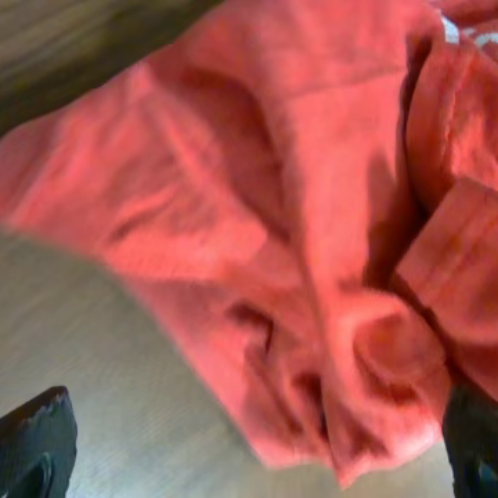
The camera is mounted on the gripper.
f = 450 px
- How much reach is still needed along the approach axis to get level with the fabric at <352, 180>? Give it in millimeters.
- 67 mm in the pointing direction.
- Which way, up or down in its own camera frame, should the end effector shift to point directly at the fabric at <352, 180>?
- Direction: up.
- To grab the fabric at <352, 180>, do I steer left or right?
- Should be right.
